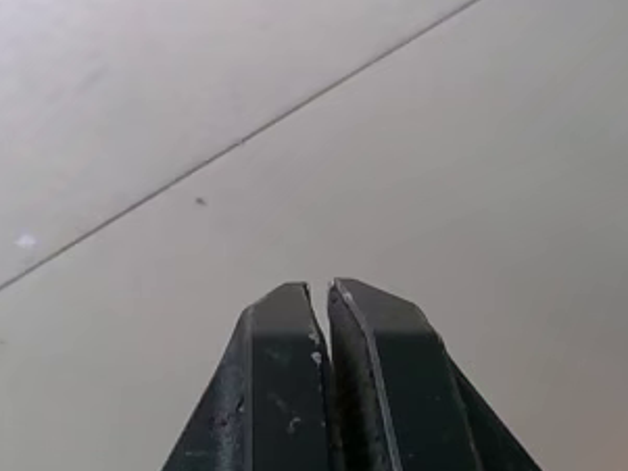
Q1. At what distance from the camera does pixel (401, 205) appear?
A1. about 275 mm

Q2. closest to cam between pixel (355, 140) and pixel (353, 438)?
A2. pixel (353, 438)

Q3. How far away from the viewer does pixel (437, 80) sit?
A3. about 328 mm

